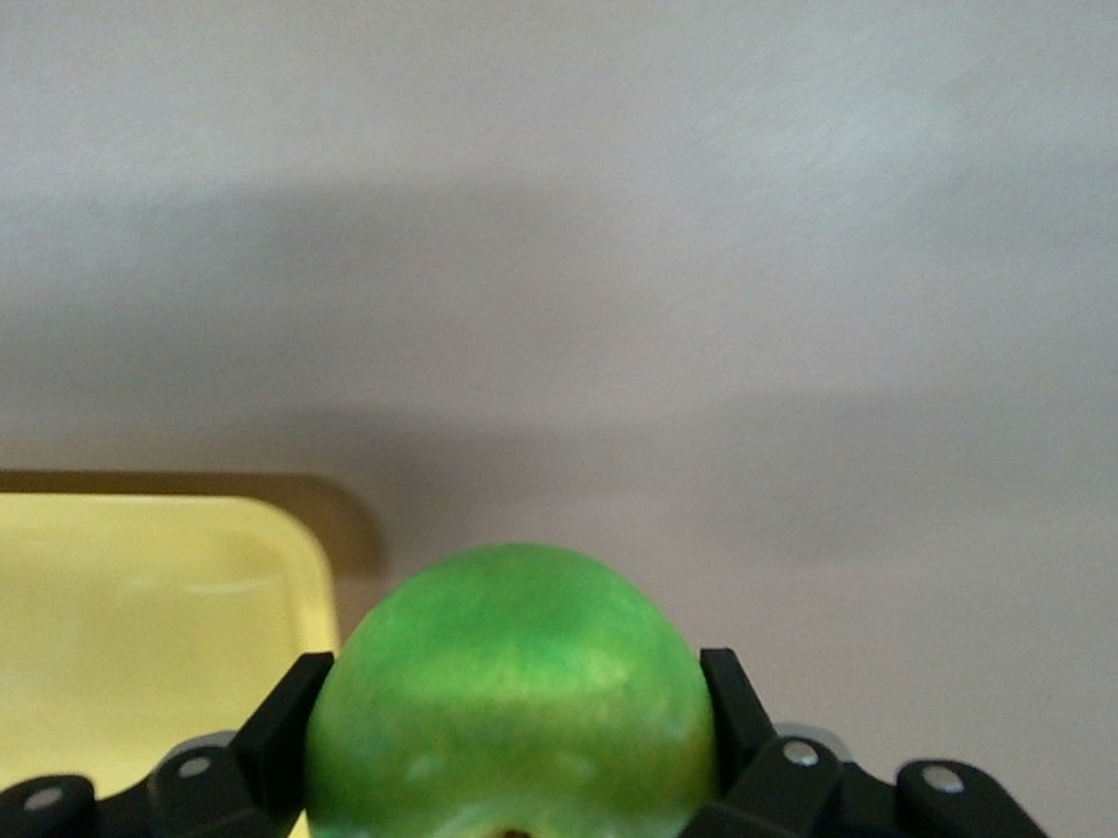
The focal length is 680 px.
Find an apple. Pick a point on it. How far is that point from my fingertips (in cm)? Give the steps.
Where the fingertips would meet: at (518, 667), depth ≈ 16.4 cm
Apple: at (514, 697), depth ≈ 11.0 cm
Ahead = object depth − fingertip depth = 11.0 − 16.4 = -5.4 cm
Right of the fingertips ≈ 0.3 cm
Down from the fingertips ≈ -1.5 cm
Straight-line distance = √(ahead² + right² + down²) = √((-5.4)² + 0.3² + (-1.5)²) = 5.6 cm
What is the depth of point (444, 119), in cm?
25.0
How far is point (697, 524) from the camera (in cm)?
30.7
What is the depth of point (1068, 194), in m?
0.26
